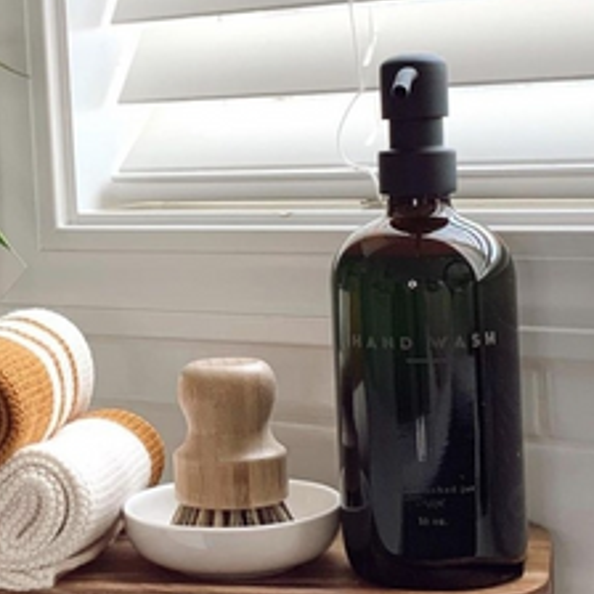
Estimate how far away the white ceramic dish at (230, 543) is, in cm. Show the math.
Edges: (125, 534), (339, 527)
True size across the view ≈ 12.2 cm
Apparent size = √((339 − 125)² + (534 − 527)²) = 214 px
Focal length ≈ 1650 px
Distance from the camera = focal length × true size ÷ apparent size = 1650 × 12.2 ÷ 214 = 94.1 cm
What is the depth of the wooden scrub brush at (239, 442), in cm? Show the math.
Edges: (232, 357), (232, 527)
True size across the view ≈ 9.8 cm
Apparent size = 527 − 357 = 170 px
Distance from the camera = focal length × true size ÷ apparent size = 1650 × 9.8 ÷ 170 = 95.1 cm
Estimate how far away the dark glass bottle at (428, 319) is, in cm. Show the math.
Edges: (411, 54), (438, 587)
True size across the view ≈ 29.4 cm
Apparent size = √((438 − 411)² + (587 − 54)²) = 534 px
Distance from the camera = focal length × true size ÷ apparent size = 1650 × 29.4 ÷ 534 = 90.8 cm
